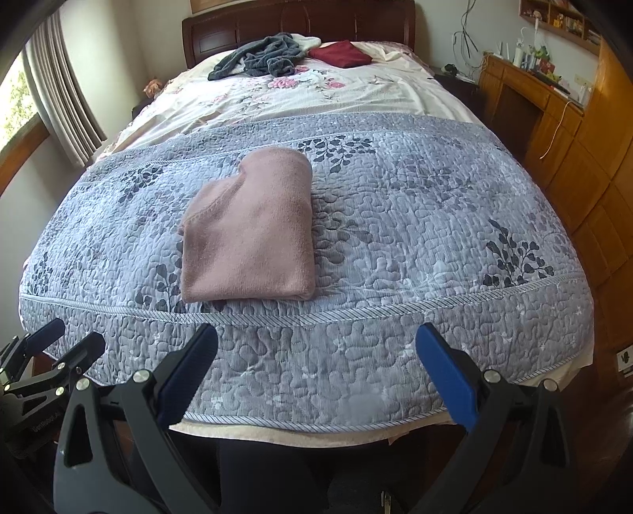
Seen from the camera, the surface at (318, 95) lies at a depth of 80 cm.
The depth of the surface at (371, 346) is 30 cm.
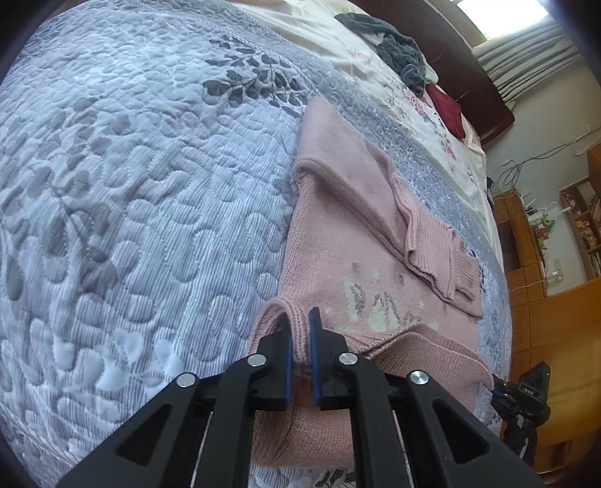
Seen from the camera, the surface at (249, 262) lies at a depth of 15 cm.
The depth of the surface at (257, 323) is 13 cm.
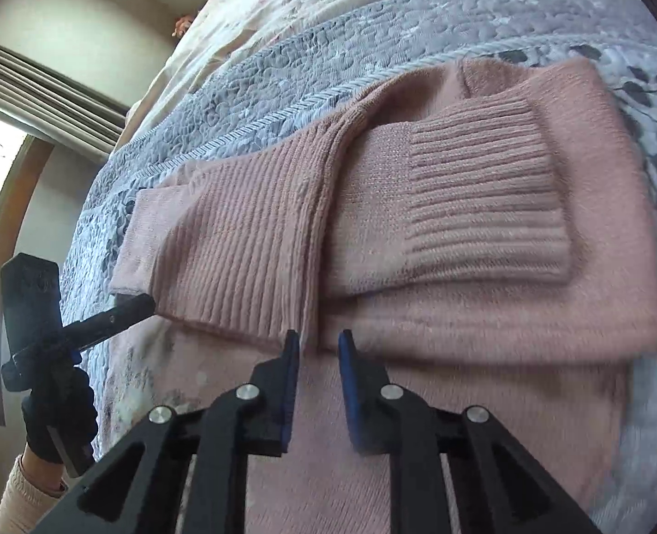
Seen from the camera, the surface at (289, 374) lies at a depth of 9 cm.
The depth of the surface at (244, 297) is 16 cm.
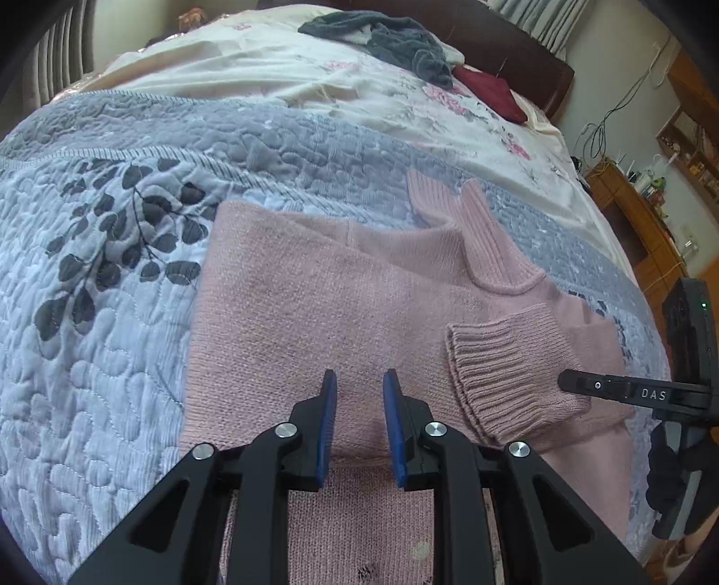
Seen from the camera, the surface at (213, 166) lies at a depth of 18 cm.
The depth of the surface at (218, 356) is 11 cm.
